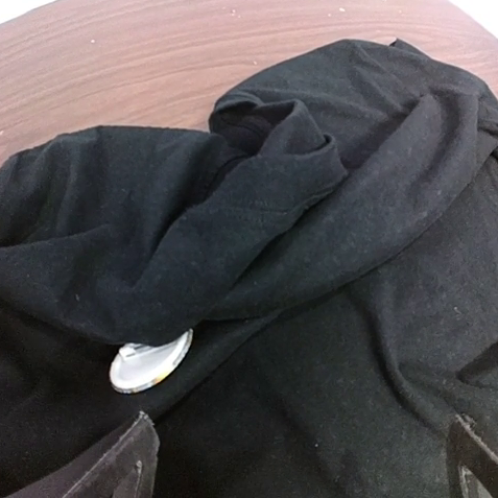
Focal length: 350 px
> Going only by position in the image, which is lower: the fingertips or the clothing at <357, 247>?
the fingertips
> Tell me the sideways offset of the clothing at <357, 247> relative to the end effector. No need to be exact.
0.03 m to the right
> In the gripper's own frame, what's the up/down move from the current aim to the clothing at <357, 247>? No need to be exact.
0.02 m up
